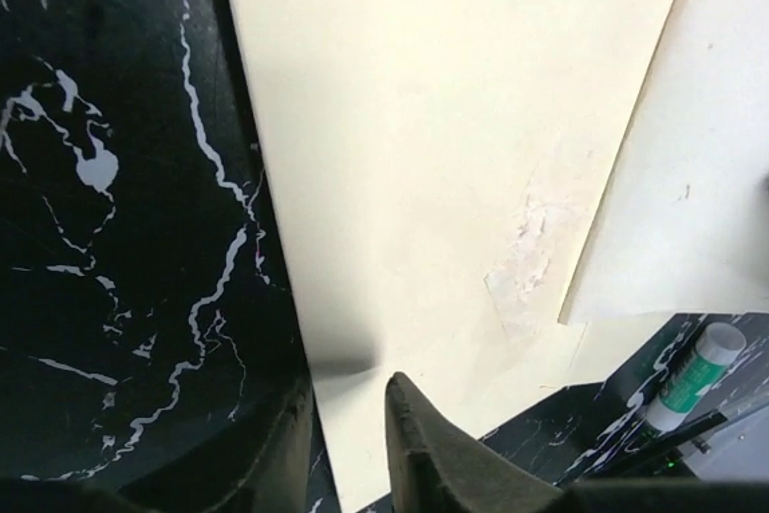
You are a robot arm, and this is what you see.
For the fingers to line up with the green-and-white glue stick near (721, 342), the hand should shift 7.5 in right.
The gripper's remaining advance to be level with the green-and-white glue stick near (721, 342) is 3.7 in.
